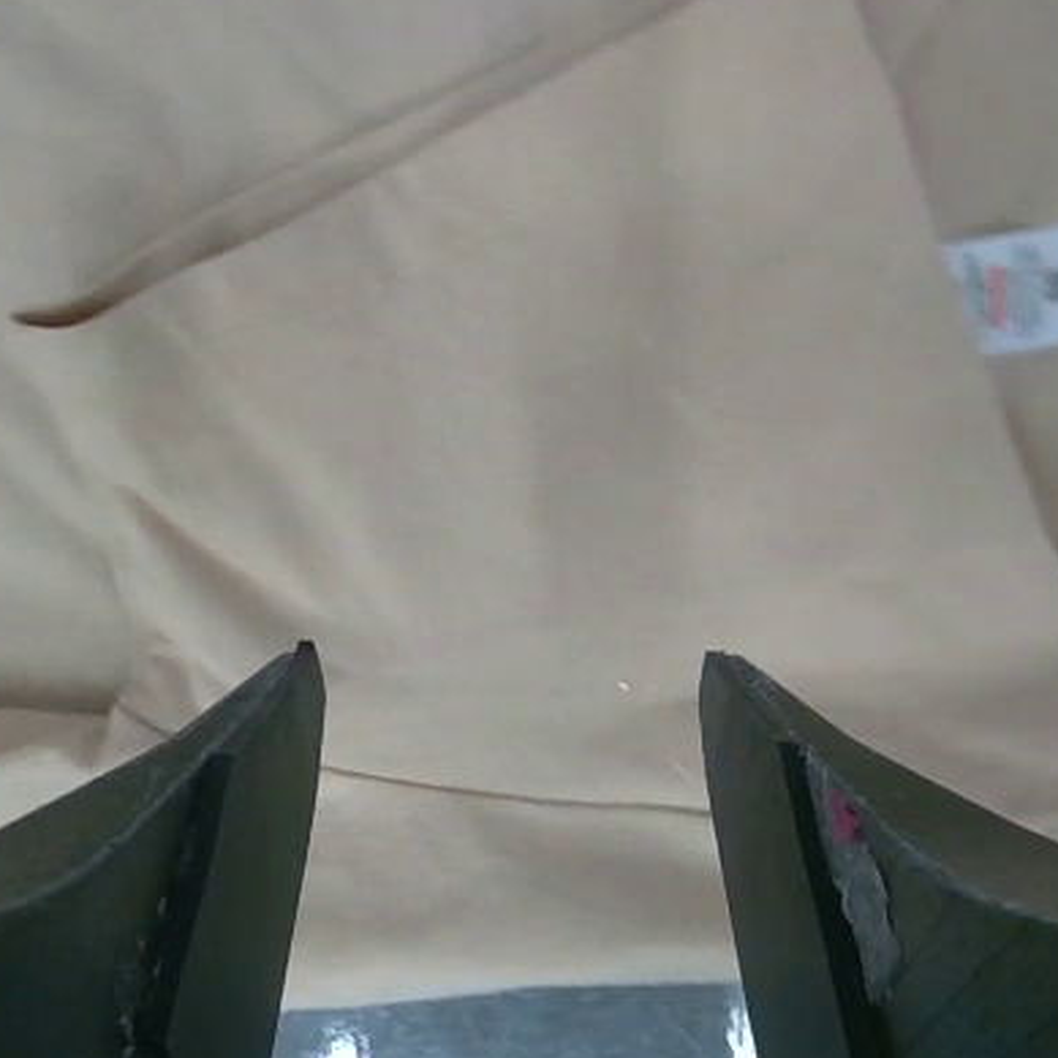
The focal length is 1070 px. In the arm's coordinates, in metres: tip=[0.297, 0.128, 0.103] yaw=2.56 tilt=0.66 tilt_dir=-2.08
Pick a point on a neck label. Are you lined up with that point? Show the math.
Neck label: pixel (1032, 289)
Spot straight below the gripper: (532, 554)
Gap right in the image ≈ 0.105 m
Gap up in the image ≈ 0.053 m
Image right, in the arm's axes = (cos(yaw), sin(yaw)) = (cos(2.56), sin(2.56)) = (-0.836, 0.549)
Image up, in the arm's axes = (-sin(yaw), cos(yaw)) = (-0.549, -0.836)
Move = gap right × image right + gap up × image up = 0.105 × (-0.836, 0.549) + 0.053 × (-0.549, -0.836) = (-0.117, 0.013) m
Goal = tip + move = (0.297, 0.128) + (-0.117, 0.013) = (0.180, 0.141) m
Length of the move = √((-0.117)² + 0.013²) = 0.118 m
Lined up (within 0.02 m)? 0.118 ≥ 0.02, so no
